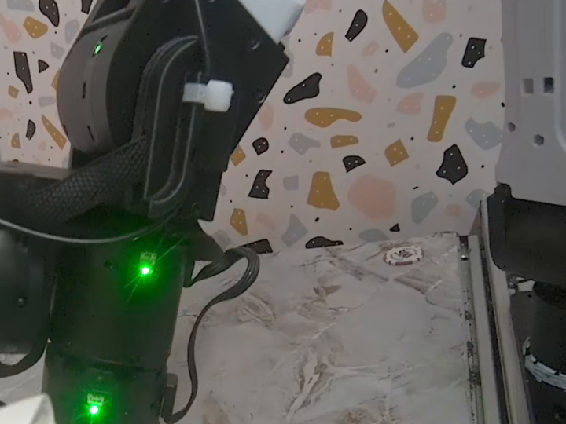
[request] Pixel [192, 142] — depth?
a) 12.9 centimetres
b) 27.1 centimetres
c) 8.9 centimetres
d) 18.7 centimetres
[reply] d
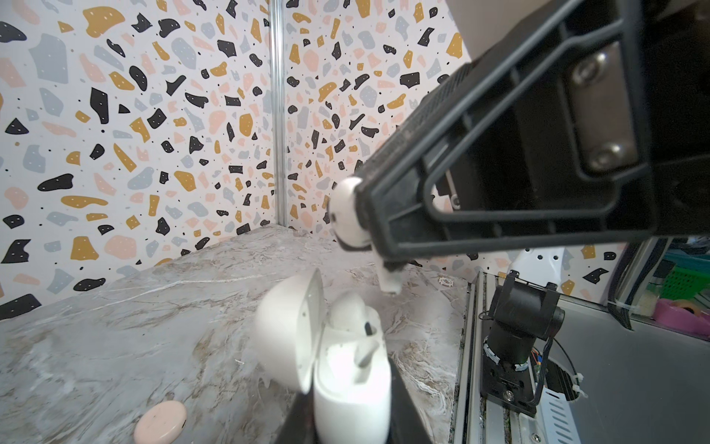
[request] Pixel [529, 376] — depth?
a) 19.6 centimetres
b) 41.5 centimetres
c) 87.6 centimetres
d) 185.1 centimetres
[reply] b
